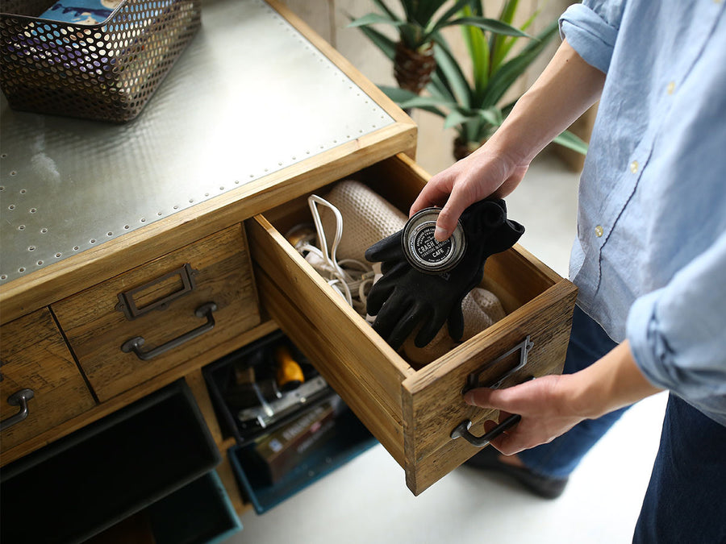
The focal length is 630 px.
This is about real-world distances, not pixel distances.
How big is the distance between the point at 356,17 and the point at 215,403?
0.95 meters

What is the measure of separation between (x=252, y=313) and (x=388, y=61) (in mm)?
926

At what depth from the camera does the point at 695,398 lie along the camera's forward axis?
60 centimetres

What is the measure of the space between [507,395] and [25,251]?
61cm

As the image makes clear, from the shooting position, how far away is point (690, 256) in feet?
1.92

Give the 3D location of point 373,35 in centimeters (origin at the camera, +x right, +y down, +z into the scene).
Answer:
(2, -50, 134)

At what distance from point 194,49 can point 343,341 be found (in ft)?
2.10

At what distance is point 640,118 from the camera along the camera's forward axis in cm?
67

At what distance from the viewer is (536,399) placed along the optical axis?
26.5 inches

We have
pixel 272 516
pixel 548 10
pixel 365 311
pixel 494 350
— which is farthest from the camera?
pixel 548 10

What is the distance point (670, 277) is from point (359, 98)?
0.57 m

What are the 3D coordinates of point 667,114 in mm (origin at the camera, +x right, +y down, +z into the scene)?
(288, -149, 597)

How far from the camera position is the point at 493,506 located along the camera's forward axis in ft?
4.57

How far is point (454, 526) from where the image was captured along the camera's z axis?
1.35 meters

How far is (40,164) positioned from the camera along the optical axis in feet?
2.96

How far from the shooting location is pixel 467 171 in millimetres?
776

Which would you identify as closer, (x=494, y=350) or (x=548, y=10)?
(x=494, y=350)

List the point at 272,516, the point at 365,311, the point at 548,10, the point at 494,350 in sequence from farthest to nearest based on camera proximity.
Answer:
the point at 548,10 > the point at 272,516 > the point at 365,311 > the point at 494,350

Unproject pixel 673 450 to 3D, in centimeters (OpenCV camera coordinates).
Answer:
(36, 21, 74)

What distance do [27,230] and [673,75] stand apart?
2.52ft

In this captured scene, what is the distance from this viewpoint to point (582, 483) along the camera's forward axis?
144 cm

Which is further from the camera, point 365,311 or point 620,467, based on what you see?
point 620,467

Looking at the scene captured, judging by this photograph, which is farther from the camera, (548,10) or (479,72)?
(548,10)
